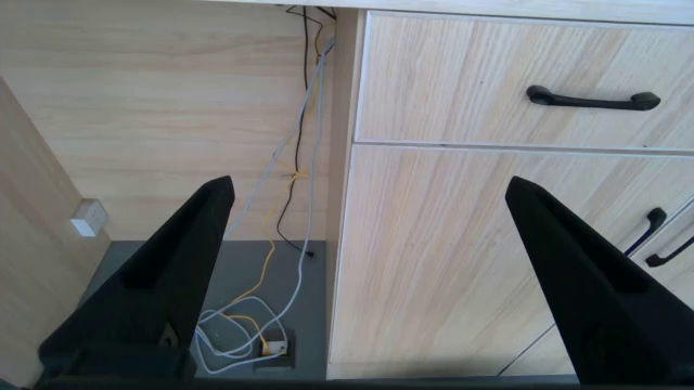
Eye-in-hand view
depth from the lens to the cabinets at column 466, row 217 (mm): 458
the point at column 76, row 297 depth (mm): 1066
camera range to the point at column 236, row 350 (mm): 1017
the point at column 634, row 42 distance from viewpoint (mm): 307
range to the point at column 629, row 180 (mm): 420
